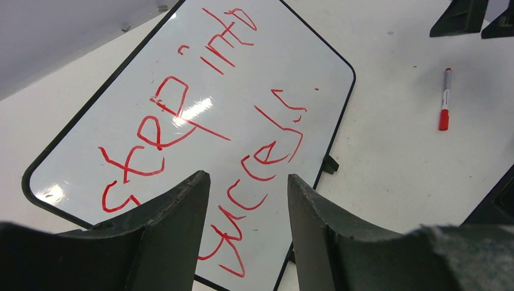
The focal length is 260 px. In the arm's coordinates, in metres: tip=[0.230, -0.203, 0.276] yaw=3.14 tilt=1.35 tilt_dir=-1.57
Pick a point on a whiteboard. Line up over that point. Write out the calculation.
Whiteboard: pixel (222, 100)
Spot straight below the gripper: (254, 233)
Error right in the image ≈ -0.042 m
Error up in the image ≈ 0.158 m
Image right, in the arm's axes = (cos(yaw), sin(yaw)) = (cos(3.14), sin(3.14)) = (-1.000, 0.002)
Image up, in the arm's axes = (-sin(yaw), cos(yaw)) = (-0.002, -1.000)
Move = error right * image right + error up * image up = -0.042 * (-1.000, 0.002) + 0.158 * (-0.002, -1.000) = (0.042, -0.158) m
Goal = tip + move = (0.230, -0.203) + (0.042, -0.158) = (0.272, -0.361) m
Length of the move = sqrt(0.042^2 + (-0.158)^2) = 0.163 m
Lined up already (within 0.02 m)? 0.163 >= 0.02, so no
